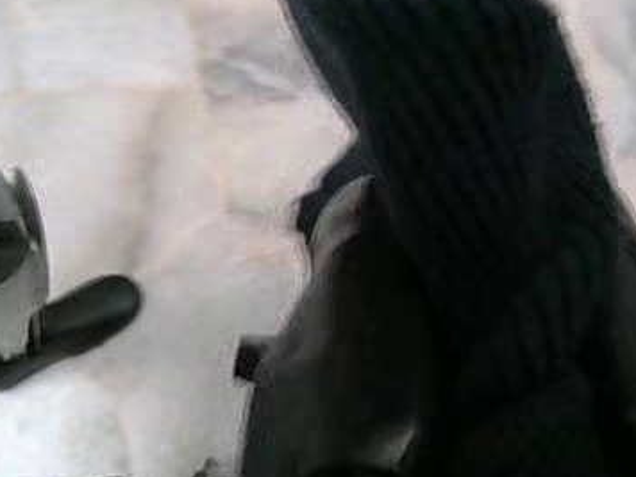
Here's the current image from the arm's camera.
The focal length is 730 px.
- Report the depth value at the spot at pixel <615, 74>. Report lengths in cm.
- 90.8 centimetres
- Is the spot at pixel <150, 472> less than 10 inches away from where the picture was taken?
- No
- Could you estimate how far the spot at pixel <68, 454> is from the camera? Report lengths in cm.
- 78.1 centimetres
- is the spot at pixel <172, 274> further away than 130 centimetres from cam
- No
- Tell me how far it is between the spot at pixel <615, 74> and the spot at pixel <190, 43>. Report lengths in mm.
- 556 millimetres
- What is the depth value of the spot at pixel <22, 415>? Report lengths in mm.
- 799 millimetres
